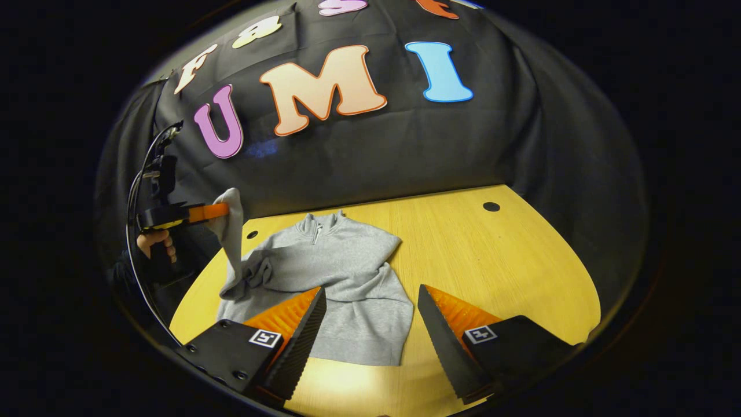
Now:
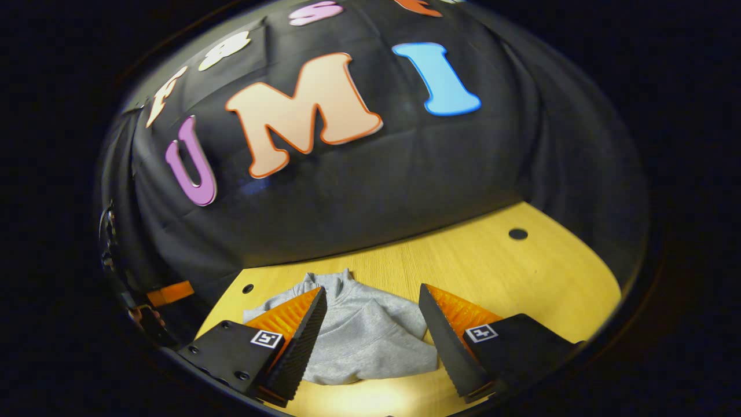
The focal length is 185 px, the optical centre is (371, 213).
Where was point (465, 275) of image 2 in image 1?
[436, 228]
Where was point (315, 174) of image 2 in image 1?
[327, 136]
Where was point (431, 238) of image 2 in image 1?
[415, 200]
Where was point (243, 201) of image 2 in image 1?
[263, 155]
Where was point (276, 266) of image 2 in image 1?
[280, 216]
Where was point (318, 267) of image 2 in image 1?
[318, 213]
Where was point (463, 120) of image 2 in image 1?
[456, 107]
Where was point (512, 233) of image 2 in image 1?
[486, 204]
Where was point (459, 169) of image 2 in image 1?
[445, 146]
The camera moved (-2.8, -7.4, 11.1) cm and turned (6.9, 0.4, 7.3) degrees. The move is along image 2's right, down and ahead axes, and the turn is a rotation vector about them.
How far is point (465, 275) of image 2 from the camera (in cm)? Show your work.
In image 1: (436, 228)
Lens distortion: too large to triangulate
Estimated depth ~ 33.7 cm
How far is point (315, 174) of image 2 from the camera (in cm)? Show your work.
In image 1: (327, 136)
Lens distortion: too large to triangulate
Estimated depth ~ 44.5 cm
